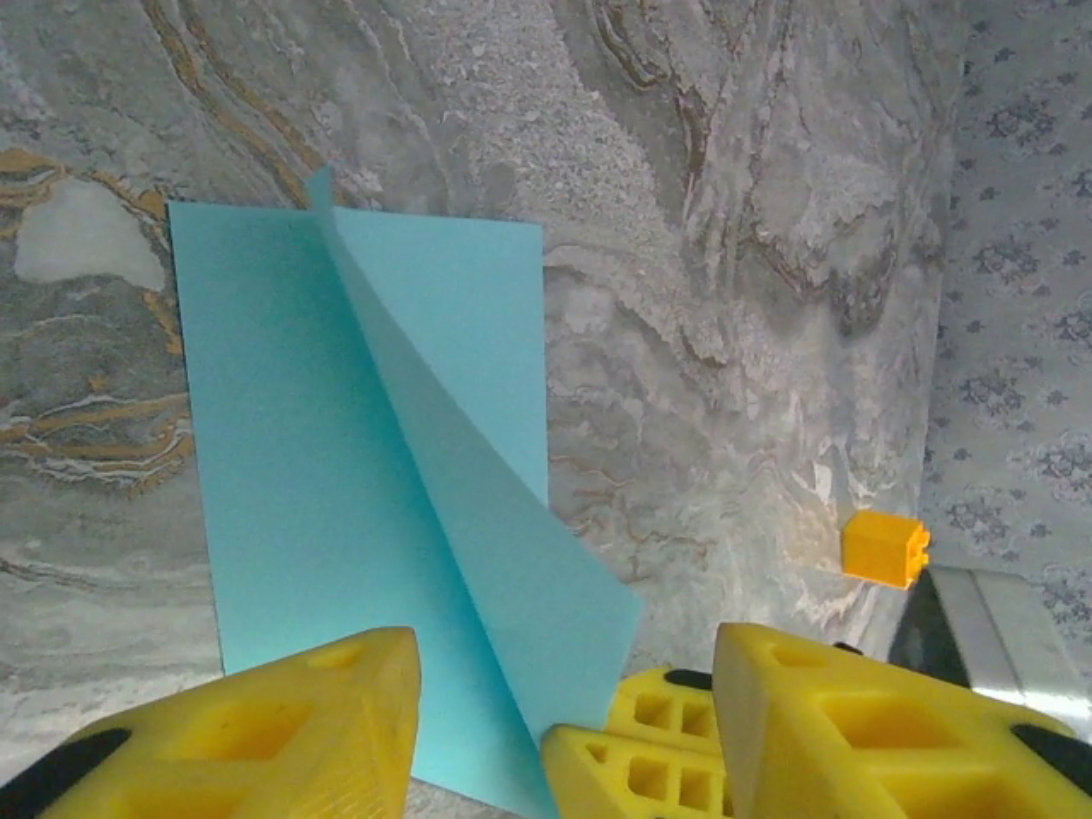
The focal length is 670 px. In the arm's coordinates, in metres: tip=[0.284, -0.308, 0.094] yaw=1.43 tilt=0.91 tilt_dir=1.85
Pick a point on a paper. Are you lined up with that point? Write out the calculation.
Paper: pixel (372, 461)
Going straight down, the gripper lands at: (286, 546)
Error right in the image ≈ 0.021 m
Error up in the image ≈ 0.015 m
Image right, in the arm's axes = (cos(yaw), sin(yaw)) = (cos(1.43), sin(1.43)) = (0.140, 0.990)
Image up, in the arm's axes = (-sin(yaw), cos(yaw)) = (-0.990, 0.140)
Move = error right × image right + error up × image up = 0.021 × (0.140, 0.990) + 0.015 × (-0.990, 0.140) = (-0.012, 0.023) m
Goal = tip + move = (0.284, -0.308) + (-0.012, 0.023) = (0.272, -0.285) m
Distance to move = √((-0.012)² + 0.023²) = 0.026 m
Lined up (within 0.02 m)? 0.026 ≥ 0.02, so no
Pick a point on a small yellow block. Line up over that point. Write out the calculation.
Small yellow block: pixel (881, 545)
Going straight down, the gripper lands at: (286, 546)
Error right in the image ≈ 0.358 m
Error up in the image ≈ -0.084 m
Image right, in the arm's axes = (cos(yaw), sin(yaw)) = (cos(1.43), sin(1.43)) = (0.140, 0.990)
Image up, in the arm's axes = (-sin(yaw), cos(yaw)) = (-0.990, 0.140)
Move = error right × image right + error up × image up = 0.358 × (0.140, 0.990) + (-0.084) × (-0.990, 0.140) = (0.133, 0.343) m
Goal = tip + move = (0.284, -0.308) + (0.133, 0.343) = (0.417, 0.035) m
Distance to move = √(0.133² + 0.343²) = 0.368 m
Lined up to begin with (within 0.02 m)? 0.368 ≥ 0.02, so no
